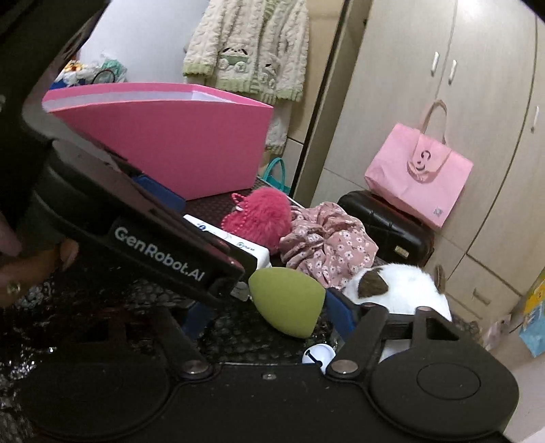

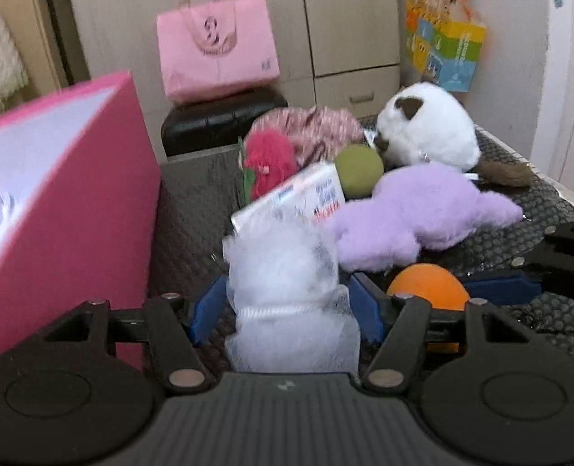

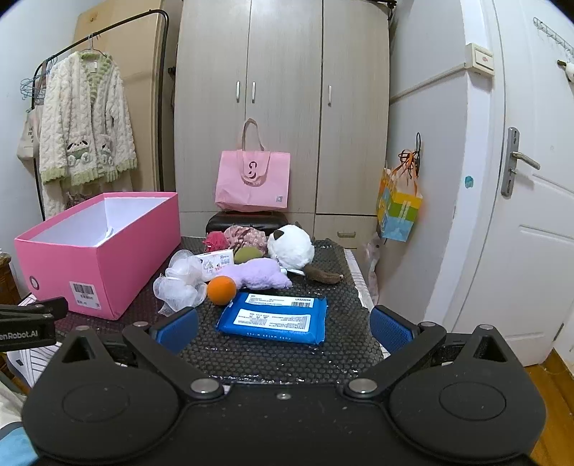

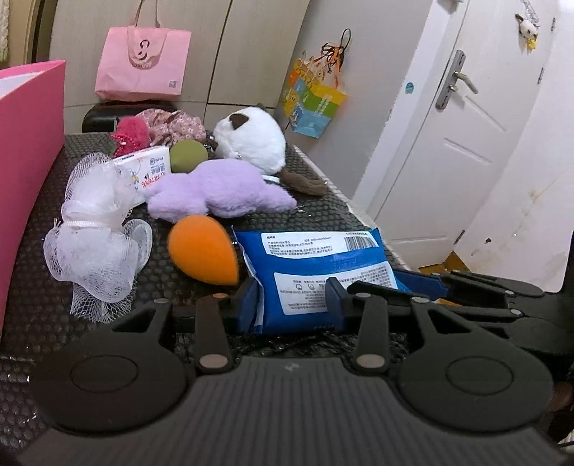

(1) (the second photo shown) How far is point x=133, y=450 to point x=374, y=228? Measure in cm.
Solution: About 16.7 centimetres.
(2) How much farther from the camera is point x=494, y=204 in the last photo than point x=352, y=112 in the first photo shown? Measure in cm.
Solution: 30.8 centimetres.
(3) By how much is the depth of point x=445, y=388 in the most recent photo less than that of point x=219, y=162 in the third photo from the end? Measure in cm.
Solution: 28.2 centimetres.
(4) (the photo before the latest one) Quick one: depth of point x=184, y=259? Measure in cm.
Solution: About 35.4 centimetres.
